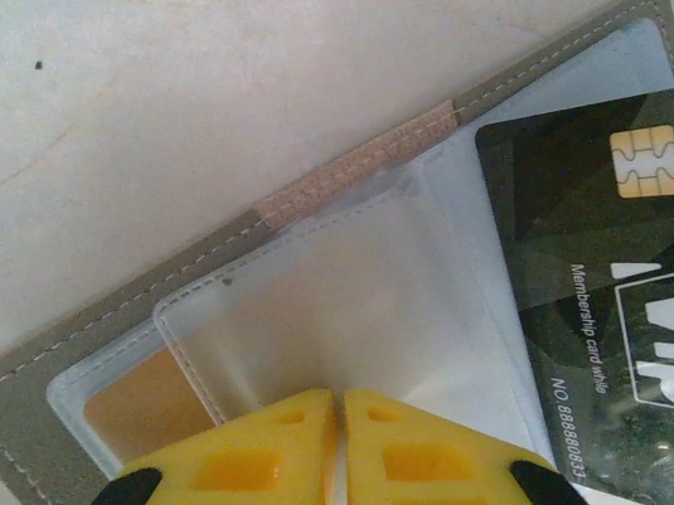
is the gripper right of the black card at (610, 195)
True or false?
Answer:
False
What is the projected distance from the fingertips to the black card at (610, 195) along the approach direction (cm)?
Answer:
0.6 cm
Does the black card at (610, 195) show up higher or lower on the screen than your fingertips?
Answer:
Higher
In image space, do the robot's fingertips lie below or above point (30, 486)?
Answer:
Above
